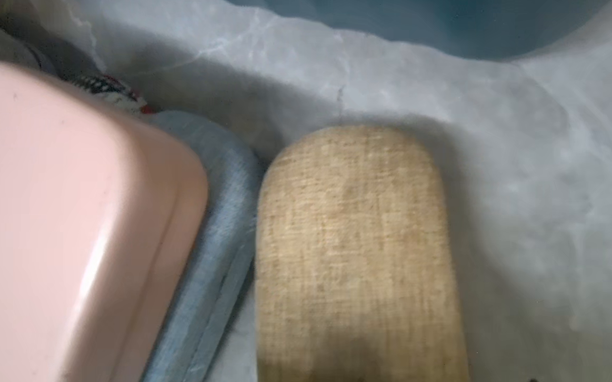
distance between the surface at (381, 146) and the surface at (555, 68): 0.072 metres
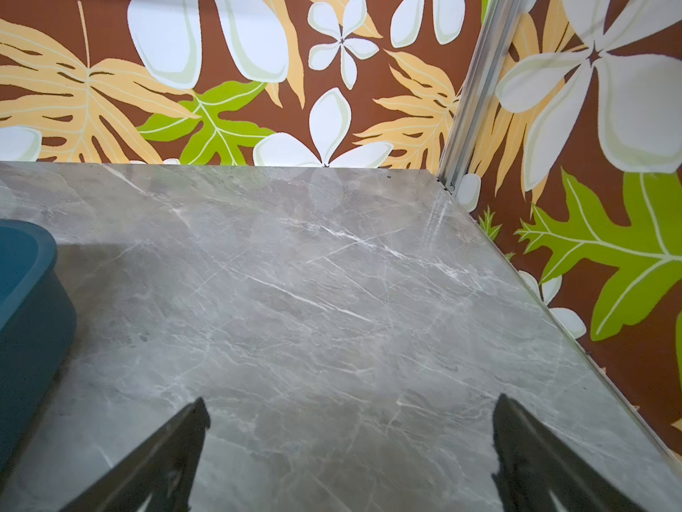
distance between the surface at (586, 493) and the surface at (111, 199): 0.444 metres
